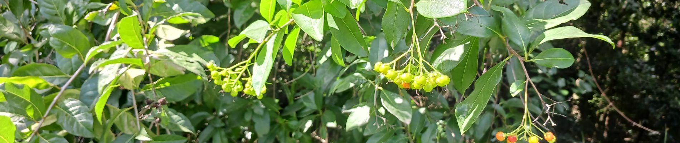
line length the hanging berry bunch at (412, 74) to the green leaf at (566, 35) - 141 millimetres
